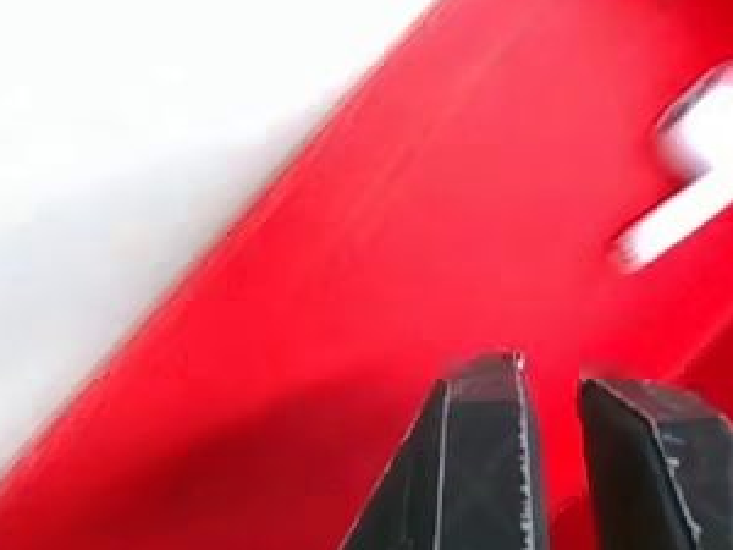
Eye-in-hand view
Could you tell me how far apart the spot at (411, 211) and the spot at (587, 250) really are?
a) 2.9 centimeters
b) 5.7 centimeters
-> a
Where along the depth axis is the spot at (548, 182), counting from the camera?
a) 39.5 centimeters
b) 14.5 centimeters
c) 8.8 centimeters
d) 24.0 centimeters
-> b
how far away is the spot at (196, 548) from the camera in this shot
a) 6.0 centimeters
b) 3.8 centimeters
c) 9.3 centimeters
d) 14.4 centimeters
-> d
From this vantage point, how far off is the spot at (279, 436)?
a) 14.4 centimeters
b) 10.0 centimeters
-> a
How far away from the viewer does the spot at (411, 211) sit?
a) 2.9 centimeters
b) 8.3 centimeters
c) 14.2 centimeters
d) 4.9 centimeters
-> c
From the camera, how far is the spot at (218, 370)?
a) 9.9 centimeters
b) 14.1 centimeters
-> b
